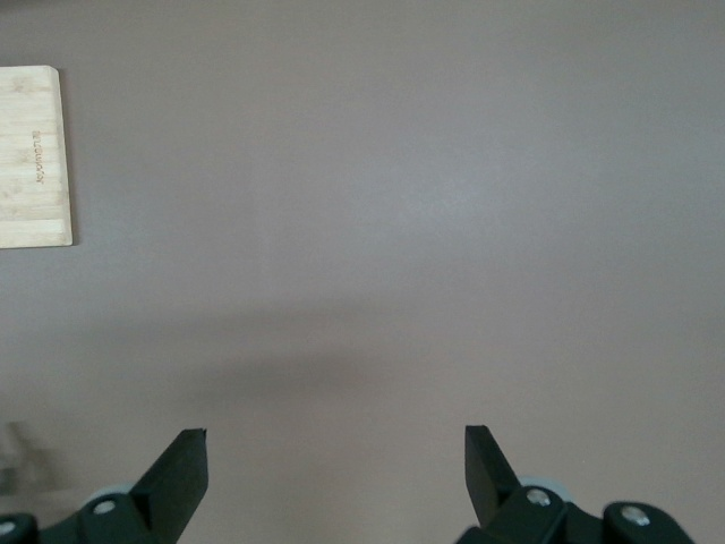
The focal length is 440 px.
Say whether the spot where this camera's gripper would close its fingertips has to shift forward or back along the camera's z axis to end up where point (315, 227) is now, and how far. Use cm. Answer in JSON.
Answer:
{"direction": "forward", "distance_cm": 43.1}

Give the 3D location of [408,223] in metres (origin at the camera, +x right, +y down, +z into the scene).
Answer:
(0.058, -0.067, 0.592)

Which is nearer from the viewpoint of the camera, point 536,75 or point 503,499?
point 503,499

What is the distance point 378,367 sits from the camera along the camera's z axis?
0.605m

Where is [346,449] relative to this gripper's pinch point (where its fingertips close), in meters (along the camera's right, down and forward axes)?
(-0.016, 0.186, 0.450)

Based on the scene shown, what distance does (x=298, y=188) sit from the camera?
59.1 centimetres

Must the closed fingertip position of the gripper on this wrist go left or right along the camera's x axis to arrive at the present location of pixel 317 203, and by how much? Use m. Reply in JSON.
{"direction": "left", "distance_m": 0.053}

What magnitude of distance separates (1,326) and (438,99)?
0.683 metres

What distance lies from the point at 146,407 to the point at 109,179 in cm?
32.1

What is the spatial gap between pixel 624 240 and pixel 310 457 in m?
0.524

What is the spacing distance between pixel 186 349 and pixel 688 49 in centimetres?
78.2

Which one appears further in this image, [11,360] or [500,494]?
[11,360]

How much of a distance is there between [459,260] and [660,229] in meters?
0.274

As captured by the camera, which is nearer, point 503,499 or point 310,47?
point 503,499

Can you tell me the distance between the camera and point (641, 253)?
588 millimetres

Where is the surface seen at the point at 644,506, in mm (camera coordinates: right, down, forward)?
(62, 51, 96)

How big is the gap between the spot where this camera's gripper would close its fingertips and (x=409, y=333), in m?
0.444

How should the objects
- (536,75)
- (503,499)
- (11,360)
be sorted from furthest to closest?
(11,360) > (536,75) > (503,499)

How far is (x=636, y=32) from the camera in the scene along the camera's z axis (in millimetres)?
569

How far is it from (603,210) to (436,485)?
17.43 inches

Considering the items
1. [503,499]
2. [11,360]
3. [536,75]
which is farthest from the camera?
[11,360]

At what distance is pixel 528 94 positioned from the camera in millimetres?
577

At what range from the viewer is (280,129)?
58.7 cm

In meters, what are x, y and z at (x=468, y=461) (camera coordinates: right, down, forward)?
(0.036, 0.066, 0.153)

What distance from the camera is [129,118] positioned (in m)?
0.590

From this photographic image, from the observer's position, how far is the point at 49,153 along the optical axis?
1.913ft

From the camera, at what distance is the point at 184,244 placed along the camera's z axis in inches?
23.59
